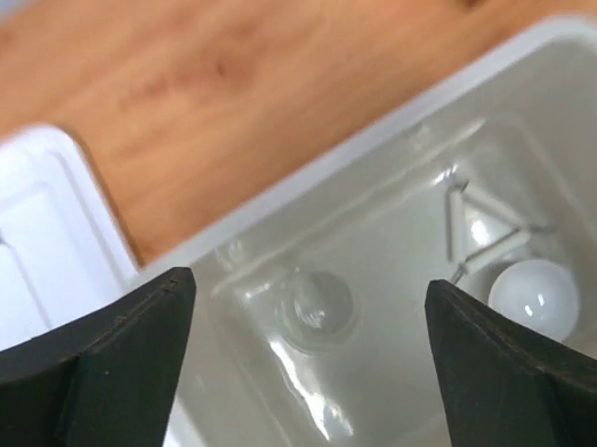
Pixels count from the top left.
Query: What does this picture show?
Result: It shows a gripper's view of a greyish plastic bin holding a few small objects on a wooden surface.
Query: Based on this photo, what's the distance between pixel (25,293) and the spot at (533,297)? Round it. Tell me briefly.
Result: About 0.39 metres, straight-line.
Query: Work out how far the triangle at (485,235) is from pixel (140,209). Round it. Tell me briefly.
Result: Best guess: 0.27 metres.
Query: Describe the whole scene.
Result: A greyish plastic bin sits on a wooden surface, with a few small items inside it, including a white round object, a triangular shape made of thin bars and a clear round object. Part of a white object with rounded corners is visible on the left. Two black gripper fingers reach in from the bottom of the view.
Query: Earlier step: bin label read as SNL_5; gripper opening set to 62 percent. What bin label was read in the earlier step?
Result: The bin label was read as SNL_5.
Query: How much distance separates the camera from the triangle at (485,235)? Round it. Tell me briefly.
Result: Roughly 0.37 metres.
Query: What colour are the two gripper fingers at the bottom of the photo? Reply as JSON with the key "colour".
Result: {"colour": "black"}
